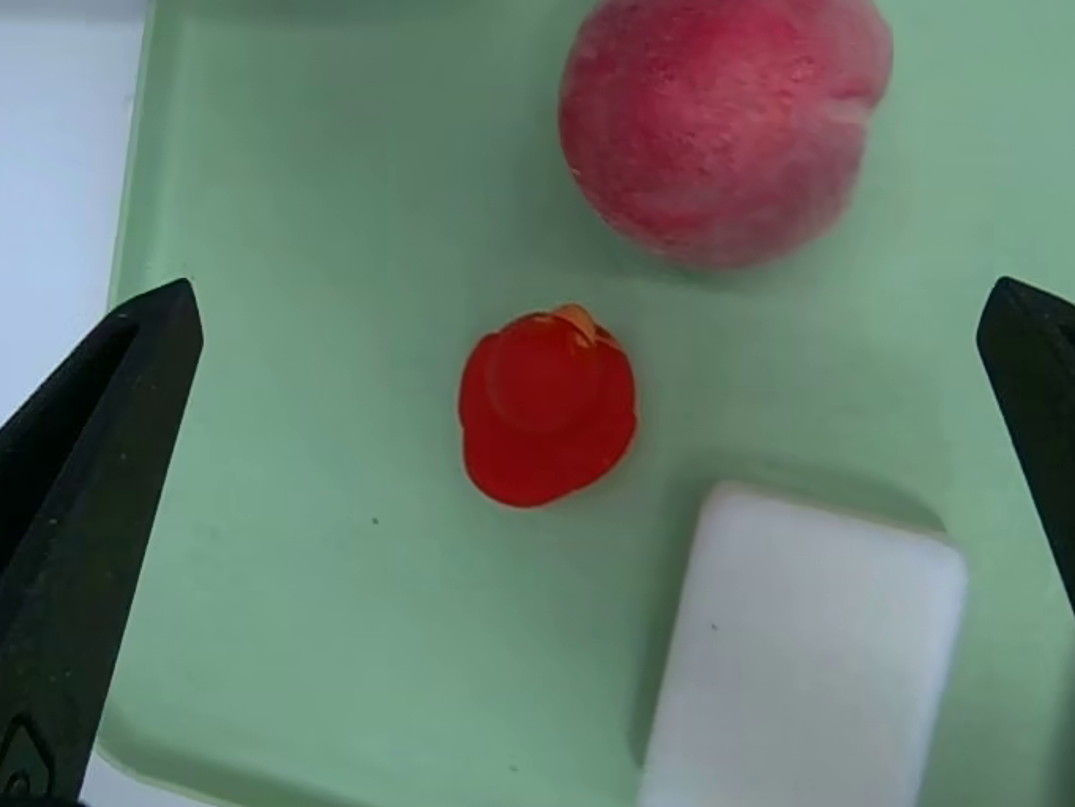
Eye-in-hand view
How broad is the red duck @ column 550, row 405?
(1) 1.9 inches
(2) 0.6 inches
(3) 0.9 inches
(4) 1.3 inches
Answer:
1
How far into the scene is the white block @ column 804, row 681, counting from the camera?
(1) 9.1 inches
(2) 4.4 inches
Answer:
1
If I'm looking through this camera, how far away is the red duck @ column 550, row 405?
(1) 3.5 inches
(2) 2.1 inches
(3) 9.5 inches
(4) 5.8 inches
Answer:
3
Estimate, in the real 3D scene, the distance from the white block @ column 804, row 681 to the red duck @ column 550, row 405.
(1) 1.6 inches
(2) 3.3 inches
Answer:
2
